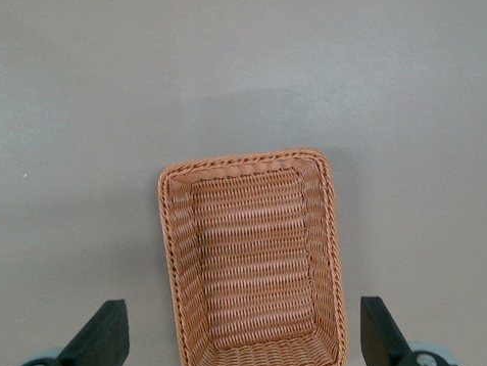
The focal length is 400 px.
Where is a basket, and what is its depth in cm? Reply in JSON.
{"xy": [249, 228], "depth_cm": 61.4}
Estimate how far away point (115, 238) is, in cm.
61.2
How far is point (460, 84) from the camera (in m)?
0.61
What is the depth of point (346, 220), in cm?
62.2
